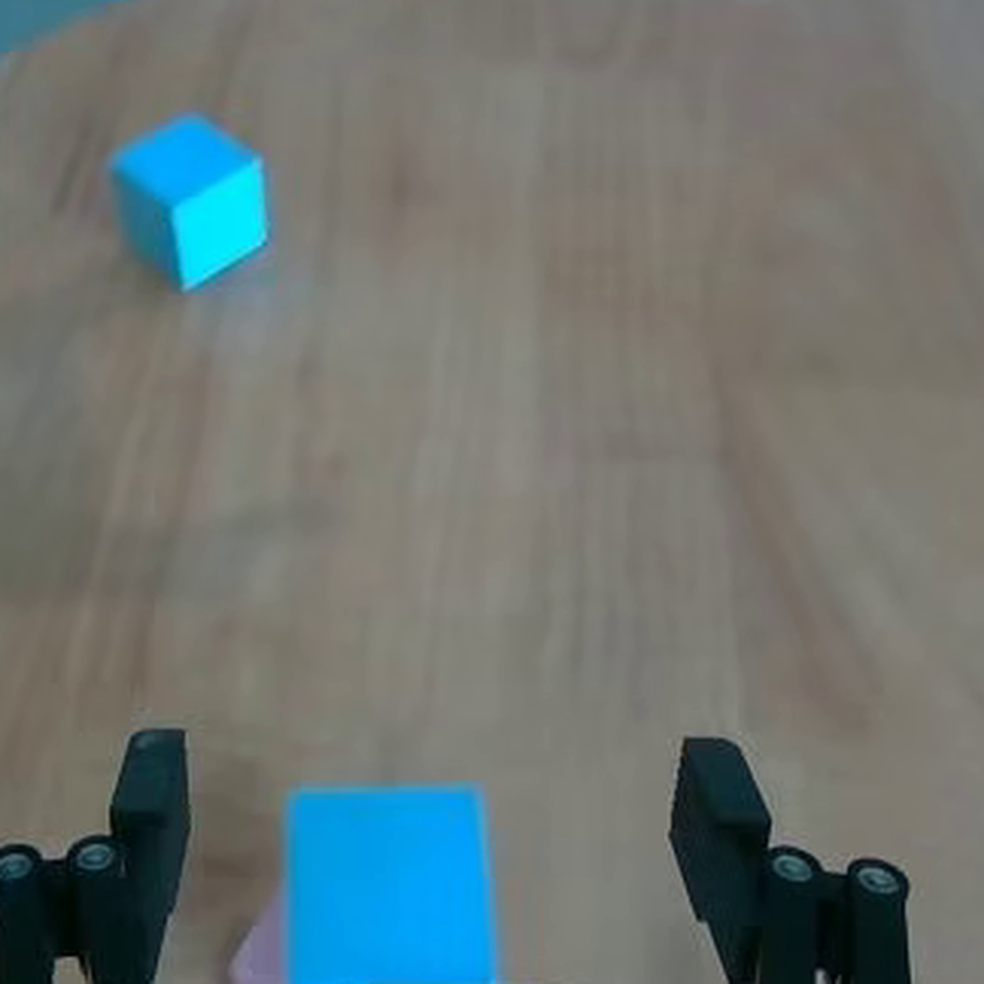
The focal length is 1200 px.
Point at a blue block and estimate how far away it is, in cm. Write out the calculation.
Position in the image: (393, 894)
Opposite edges: (281, 896), (491, 892)
Size in pixels = √((491 − 281)² + (896 − 892)²) = 210 px
Physical size ≈ 3.2 cm
Depth = focal length × physical size / size in pixels = 1200 × 3.2 / 210 = 18.3 cm
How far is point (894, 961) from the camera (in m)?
0.131
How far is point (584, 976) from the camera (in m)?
0.228
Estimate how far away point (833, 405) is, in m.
0.315
